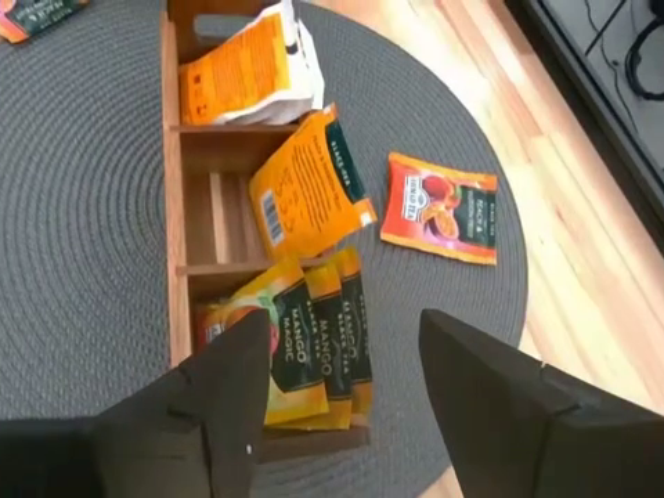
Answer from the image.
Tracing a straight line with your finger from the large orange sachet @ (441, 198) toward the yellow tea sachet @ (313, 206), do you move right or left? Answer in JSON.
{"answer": "left"}
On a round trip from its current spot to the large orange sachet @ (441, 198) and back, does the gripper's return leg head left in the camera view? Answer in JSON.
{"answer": "yes"}
